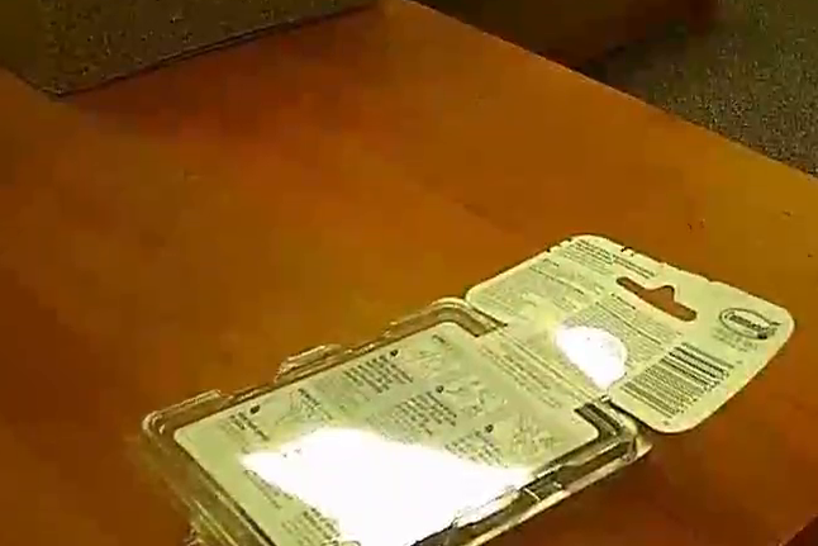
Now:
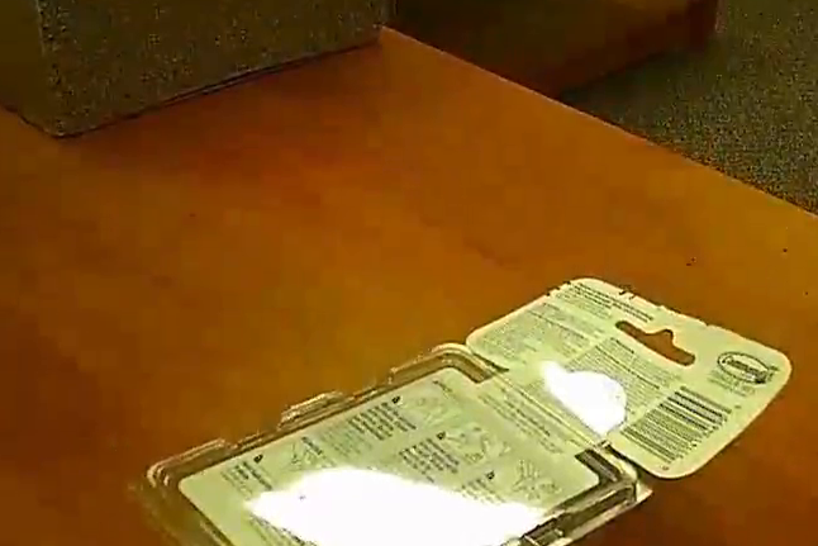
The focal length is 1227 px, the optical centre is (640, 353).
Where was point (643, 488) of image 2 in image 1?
[643, 442]
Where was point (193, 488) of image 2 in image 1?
[189, 438]
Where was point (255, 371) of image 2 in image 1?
[252, 329]
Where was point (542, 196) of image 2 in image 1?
[543, 159]
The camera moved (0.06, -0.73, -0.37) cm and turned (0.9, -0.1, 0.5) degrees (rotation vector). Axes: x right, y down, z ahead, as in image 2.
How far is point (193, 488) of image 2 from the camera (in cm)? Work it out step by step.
Same point in image 1: (189, 438)
Lens distortion: small
With the camera's turn undone = (189, 438) rotated by (-0.9, 0.1, -0.5) degrees = (192, 461)
Parallax in y = 461 - 488 = -27 px
Pixels from centre = 461 - 353 = 108 px
Depth = (focal length * move down - pixels from centre * move ahead) / parallax = (1227 * (-0.73) - 108 * (-0.37)) / (-27) = (-895.71 - (-39.96)) / (-27) = -855.75 / (-27) = 31.7 cm
